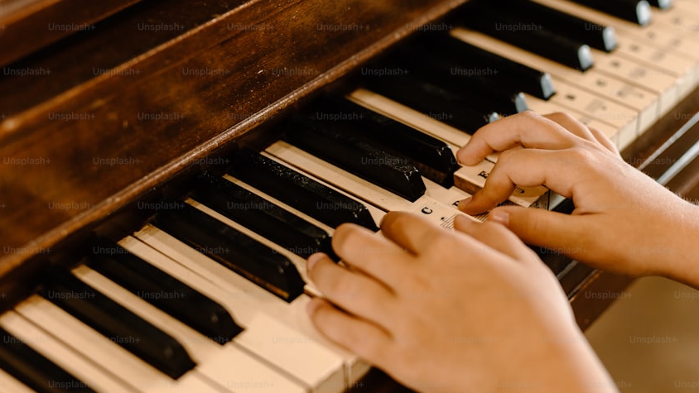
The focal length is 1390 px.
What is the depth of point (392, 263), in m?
0.680
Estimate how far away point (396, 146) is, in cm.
80.7
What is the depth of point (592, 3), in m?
0.954
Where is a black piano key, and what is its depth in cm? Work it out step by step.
Location: (161, 291)
Edges: (92, 248), (237, 334)
Size in pixels = sqrt((237 - 92)^2 + (334 - 248)^2) = 169 px
Actual size ≈ 8.5 cm
Distance = focal length * actual size / size in pixels = 1390 * 8.5 / 169 = 69.9 cm
